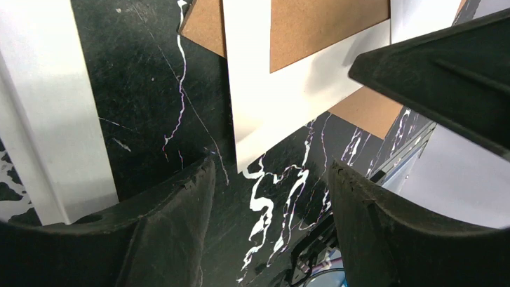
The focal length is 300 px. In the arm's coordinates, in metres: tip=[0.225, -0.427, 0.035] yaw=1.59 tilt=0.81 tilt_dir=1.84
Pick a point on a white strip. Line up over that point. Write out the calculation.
White strip: at (37, 90)
Spot straight below the gripper: (241, 142)
Error right in the picture ≈ -0.069 m
Error up in the picture ≈ 0.068 m
Picture right, in the arm's axes = (cos(yaw), sin(yaw)) = (cos(1.59), sin(1.59)) = (-0.019, 1.000)
Picture up, in the arm's axes = (-sin(yaw), cos(yaw)) = (-1.000, -0.019)
Move = error right * picture right + error up * picture up = -0.069 * (-0.019, 1.000) + 0.068 * (-1.000, -0.019) = (-0.067, -0.070) m
New position = tip + move = (0.225, -0.427) + (-0.067, -0.070) = (0.158, -0.497) m
Distance to move = sqrt((-0.067)^2 + (-0.070)^2) = 0.097 m
Lined up to begin with (within 0.02 m)? 0.097 >= 0.02, so no
